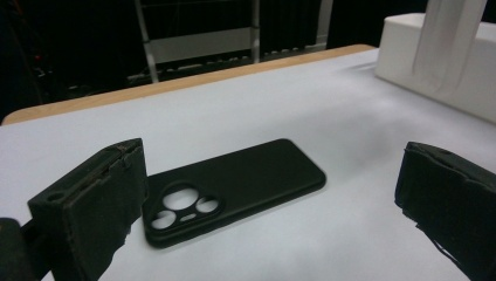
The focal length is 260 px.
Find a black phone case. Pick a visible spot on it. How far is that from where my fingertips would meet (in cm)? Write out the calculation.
Where the fingertips would meet: pixel (269, 157), depth: about 11.4 cm
Black phone case: pixel (255, 178), depth: about 23.5 cm
Forward = object depth - fingertip depth = 23.5 - 11.4 = 12.1 cm
Right of the fingertips: about -0.3 cm
Down from the fingertips: about 2.7 cm
Total distance = sqrt(forward^2 + right^2 + down^2) = sqrt(12.1^2 + (-0.3)^2 + 2.7^2) = 12.4 cm
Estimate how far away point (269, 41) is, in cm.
245.1
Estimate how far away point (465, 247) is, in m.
0.067
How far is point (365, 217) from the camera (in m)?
0.211
